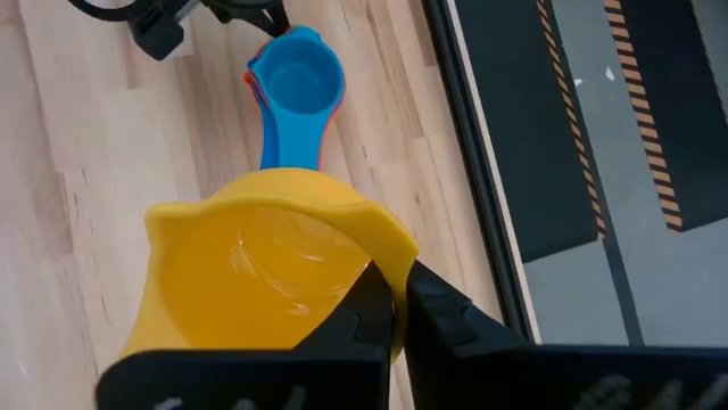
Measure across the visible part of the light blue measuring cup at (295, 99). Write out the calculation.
Actual size ~ 7.3 cm
Edge pixels: (260, 106), (344, 91)
Size in the image = sqrt((344 - 260)**2 + (106 - 91)**2) = 85 px
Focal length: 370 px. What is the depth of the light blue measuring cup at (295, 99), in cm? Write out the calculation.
Depth = focal length * actual size / size in the image = 370 * 7.3 / 85 = 31.8 cm
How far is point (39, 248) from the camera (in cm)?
31.0
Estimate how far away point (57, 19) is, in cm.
33.0
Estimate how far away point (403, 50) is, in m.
0.409
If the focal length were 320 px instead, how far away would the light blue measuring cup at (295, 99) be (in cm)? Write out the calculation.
Depth = focal length * actual size / size in the image = 320 * 7.3 / 85 = 27.5 cm
